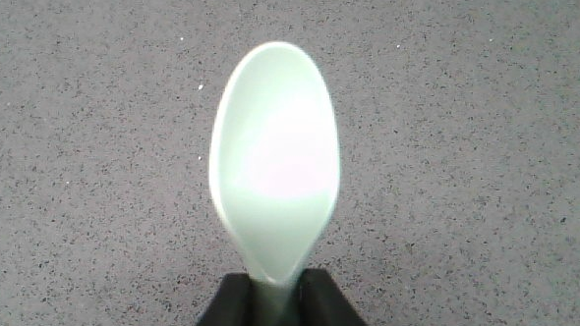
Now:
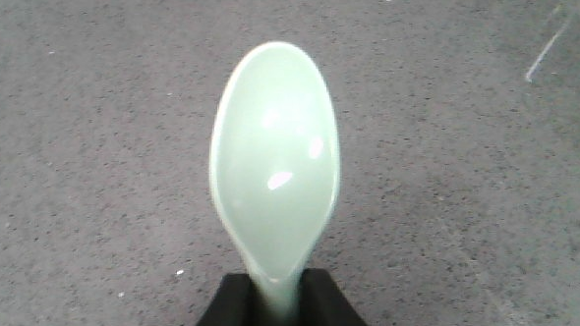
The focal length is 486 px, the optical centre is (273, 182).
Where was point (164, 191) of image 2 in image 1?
[482, 124]
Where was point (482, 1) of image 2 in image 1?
out of view
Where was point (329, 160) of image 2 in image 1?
moved
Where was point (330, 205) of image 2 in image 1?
moved
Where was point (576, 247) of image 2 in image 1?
out of view
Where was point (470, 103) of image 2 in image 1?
out of view
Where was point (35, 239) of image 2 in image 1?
[362, 128]
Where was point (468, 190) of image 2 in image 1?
out of view
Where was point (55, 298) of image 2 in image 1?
[375, 182]
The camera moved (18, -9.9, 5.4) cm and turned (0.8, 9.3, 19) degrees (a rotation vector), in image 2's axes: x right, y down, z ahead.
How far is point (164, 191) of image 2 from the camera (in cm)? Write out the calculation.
Same point in image 1: (482, 124)
Lens distortion: small
Without the rotation = (482, 124) rotated by (-0.8, -9.3, -19) degrees = (368, 85)
Parallax in x = 368 − 164 = 204 px
Pixels from centre = 368 − 273 = 95 px
Depth = (focal length × move right − pixels from centre × move ahead) / parallax = (486 × 18 − 95 × 5.4) / 204 = (8748 − 513) / 204 = 8235 / 204 = 40.4 cm
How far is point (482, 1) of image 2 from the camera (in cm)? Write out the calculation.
Same point in image 1: out of view, so can't triangulate
Estimated depth ≈ 50.2 cm
